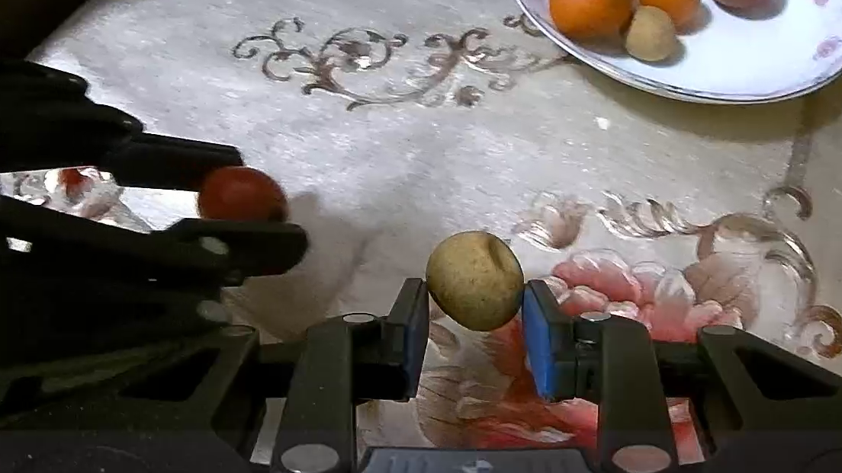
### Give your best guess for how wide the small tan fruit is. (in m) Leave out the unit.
0.024

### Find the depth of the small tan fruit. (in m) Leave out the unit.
0.139

